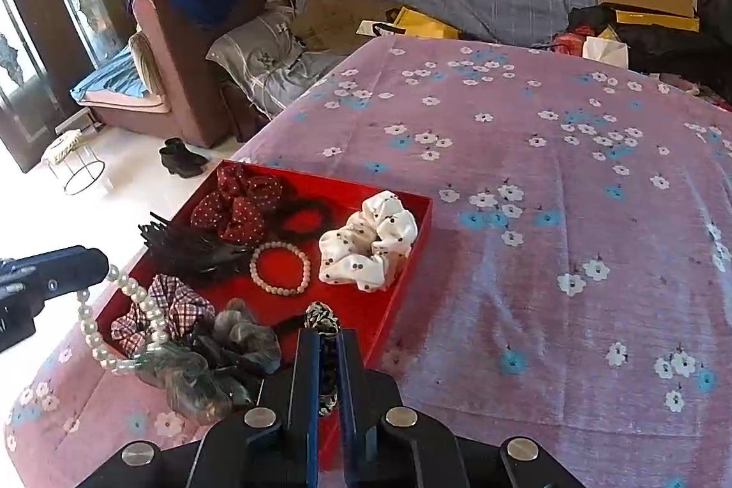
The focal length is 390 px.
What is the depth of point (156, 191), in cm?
188.9
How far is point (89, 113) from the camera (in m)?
2.576
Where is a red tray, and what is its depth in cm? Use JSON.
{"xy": [371, 313], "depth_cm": 30.1}
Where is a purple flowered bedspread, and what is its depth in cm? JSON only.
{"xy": [595, 302], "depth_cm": 26.1}
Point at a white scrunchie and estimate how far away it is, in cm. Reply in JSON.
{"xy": [360, 244], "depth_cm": 32.4}
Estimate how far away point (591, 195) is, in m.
0.333
